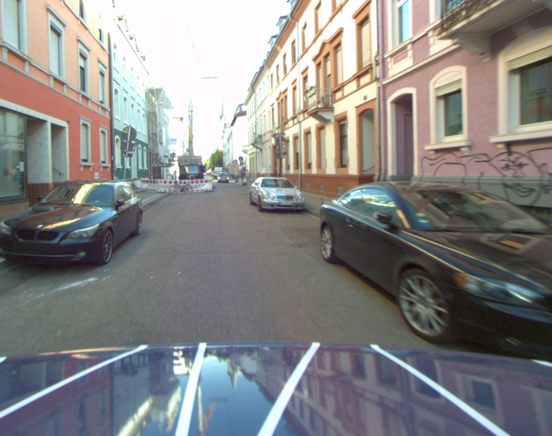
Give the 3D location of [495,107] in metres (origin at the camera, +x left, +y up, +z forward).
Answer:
(-4.48, 2.37, 7.97)

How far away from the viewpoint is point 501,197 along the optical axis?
8.09 meters

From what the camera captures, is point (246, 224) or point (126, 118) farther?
point (126, 118)

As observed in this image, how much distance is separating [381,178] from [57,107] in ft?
40.2

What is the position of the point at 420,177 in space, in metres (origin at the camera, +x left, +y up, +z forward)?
(-3.98, 1.22, 10.67)

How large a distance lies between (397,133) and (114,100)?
1568cm

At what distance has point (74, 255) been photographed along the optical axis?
4784 millimetres

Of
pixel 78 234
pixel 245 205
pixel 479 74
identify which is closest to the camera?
pixel 78 234

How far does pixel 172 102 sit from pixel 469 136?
32.3m

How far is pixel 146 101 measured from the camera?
2857 centimetres

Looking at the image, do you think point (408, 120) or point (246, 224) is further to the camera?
point (408, 120)

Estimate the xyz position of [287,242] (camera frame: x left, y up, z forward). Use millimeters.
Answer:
(-169, -554, 8257)

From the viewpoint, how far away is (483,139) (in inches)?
330

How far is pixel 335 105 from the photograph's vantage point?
16.4 metres

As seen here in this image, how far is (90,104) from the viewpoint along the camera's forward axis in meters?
14.4

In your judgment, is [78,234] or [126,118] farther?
[126,118]

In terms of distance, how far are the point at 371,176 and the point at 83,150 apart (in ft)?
41.7

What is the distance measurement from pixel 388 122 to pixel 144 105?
23.1 metres

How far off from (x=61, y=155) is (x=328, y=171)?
1273 cm

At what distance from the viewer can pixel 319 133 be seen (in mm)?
19309

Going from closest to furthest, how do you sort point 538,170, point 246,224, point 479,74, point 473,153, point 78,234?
point 78,234
point 538,170
point 479,74
point 473,153
point 246,224

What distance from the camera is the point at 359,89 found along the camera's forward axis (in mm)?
13877

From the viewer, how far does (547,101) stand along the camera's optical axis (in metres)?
7.76
